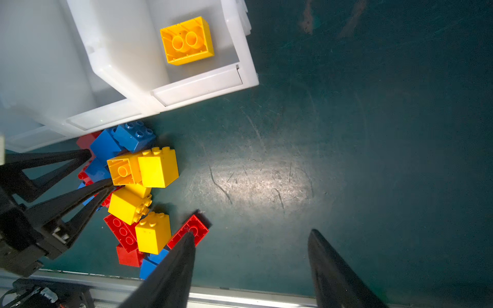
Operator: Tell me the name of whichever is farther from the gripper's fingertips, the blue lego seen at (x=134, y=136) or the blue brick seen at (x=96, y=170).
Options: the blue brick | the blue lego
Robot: the blue brick
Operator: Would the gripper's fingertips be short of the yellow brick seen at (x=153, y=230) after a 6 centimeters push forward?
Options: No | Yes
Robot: Yes
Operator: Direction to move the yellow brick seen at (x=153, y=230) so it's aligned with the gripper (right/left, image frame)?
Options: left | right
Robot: right
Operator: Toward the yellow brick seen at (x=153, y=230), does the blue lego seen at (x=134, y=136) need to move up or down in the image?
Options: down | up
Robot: down
